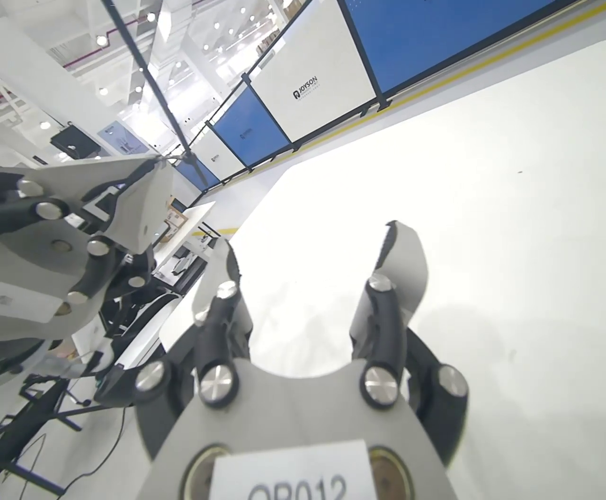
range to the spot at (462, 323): 164 millimeters
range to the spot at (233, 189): 3441 millimeters
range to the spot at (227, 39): 4713 millimeters
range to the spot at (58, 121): 3520 millimeters
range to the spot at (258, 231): 491 millimeters
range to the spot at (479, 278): 177 millimeters
